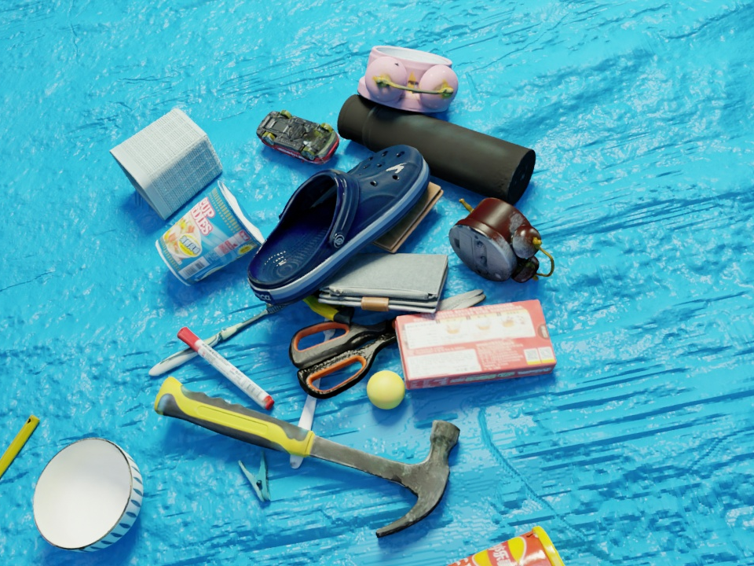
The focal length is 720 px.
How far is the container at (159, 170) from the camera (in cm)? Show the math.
Edges: (133, 186), (207, 135)
True size across the view ≈ 12.0 cm
Size in pixels = √((207 − 133)² + (186 − 135)²) = 90 px
Distance = focal length × true size ÷ size in pixels = 720 × 12.0 ÷ 90 = 96.0 cm
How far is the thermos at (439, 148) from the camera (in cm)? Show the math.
Edges: (339, 116), (530, 179)
True size across the view ≈ 24.6 cm
Size in pixels = √((530 − 339)² + (179 − 116)²) = 201 px
Distance = focal length × true size ÷ size in pixels = 720 × 24.6 ÷ 201 = 88.1 cm
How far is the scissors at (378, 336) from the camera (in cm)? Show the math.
Edges: (289, 355), (484, 299)
True size across the view ≈ 22.1 cm
Size in pixels = √((484 − 289)² + (355 − 299)²) = 203 px
Distance = focal length × true size ÷ size in pixels = 720 × 22.1 ÷ 203 = 78.4 cm
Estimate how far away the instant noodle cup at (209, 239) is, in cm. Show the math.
Edges: (168, 267), (243, 212)
True size across the view ≈ 11.5 cm
Size in pixels = √((243 − 168)² + (267 − 212)²) = 93 px
Distance = focal length × true size ÷ size in pixels = 720 × 11.5 ÷ 93 = 89.0 cm
